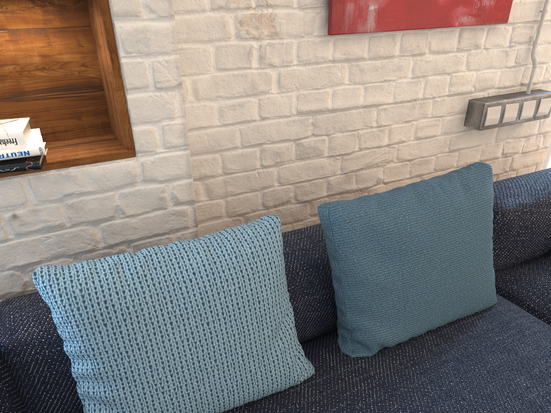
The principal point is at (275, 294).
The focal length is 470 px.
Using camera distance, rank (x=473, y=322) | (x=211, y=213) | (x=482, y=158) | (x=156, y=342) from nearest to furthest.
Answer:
(x=156, y=342)
(x=473, y=322)
(x=211, y=213)
(x=482, y=158)

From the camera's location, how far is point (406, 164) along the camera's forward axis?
71.3 inches

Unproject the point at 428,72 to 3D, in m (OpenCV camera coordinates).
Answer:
(0.54, -0.78, 1.65)

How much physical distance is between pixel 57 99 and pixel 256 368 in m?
0.83

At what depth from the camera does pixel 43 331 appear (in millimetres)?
1000

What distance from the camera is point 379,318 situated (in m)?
1.20

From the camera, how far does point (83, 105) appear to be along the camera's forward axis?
1201 millimetres

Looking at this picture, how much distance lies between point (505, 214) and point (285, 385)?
3.16ft

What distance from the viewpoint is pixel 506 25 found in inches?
67.1

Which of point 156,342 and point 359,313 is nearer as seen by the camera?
point 156,342

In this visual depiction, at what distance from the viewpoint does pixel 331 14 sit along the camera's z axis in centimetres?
135

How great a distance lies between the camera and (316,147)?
159cm

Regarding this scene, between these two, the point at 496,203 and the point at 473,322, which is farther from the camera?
the point at 496,203

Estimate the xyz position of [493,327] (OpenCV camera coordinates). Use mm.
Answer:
(614, 94, 1321)

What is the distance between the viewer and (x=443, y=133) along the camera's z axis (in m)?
1.82

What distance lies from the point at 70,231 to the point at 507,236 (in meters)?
1.35

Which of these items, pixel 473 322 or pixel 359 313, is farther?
pixel 473 322

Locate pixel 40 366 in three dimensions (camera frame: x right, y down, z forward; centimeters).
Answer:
(-50, 16, 100)

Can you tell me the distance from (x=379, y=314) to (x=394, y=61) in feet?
3.00

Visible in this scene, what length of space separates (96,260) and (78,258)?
30 centimetres

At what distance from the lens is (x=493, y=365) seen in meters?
1.19

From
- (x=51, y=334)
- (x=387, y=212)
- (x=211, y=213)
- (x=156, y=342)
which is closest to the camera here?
(x=156, y=342)

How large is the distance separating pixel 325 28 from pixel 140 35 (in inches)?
24.4
